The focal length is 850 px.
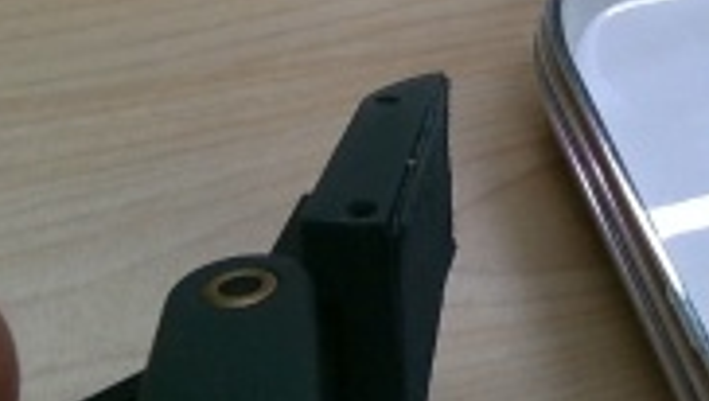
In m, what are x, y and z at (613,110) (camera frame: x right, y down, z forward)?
(0.054, -0.018, 0.170)

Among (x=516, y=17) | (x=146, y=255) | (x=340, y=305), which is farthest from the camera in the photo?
(x=516, y=17)

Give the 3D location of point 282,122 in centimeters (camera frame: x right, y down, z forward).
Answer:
(-1.3, -1.5, 16.6)

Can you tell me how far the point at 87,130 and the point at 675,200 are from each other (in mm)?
111

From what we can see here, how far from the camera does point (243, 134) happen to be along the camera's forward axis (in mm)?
165

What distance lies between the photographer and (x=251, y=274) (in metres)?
0.078

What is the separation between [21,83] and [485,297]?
0.092 m

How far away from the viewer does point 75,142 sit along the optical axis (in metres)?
0.162

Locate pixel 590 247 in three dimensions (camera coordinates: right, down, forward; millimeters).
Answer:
(45, 9, 158)

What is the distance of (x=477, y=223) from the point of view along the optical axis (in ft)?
0.522

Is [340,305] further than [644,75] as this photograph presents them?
No

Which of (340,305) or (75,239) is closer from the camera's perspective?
(340,305)

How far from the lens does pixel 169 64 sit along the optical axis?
170 mm

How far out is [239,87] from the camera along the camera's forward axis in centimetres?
16.9

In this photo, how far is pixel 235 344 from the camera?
0.229ft

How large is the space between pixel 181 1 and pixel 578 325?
10.0 cm

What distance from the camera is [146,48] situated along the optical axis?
0.563 ft

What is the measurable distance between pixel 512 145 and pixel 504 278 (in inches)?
1.09

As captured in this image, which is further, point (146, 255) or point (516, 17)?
point (516, 17)

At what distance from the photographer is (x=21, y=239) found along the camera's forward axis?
0.154 m

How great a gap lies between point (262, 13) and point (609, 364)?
0.317 ft

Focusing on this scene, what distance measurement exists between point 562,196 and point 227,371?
108mm

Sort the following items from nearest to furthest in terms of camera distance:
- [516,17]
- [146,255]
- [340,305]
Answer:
[340,305] → [146,255] → [516,17]
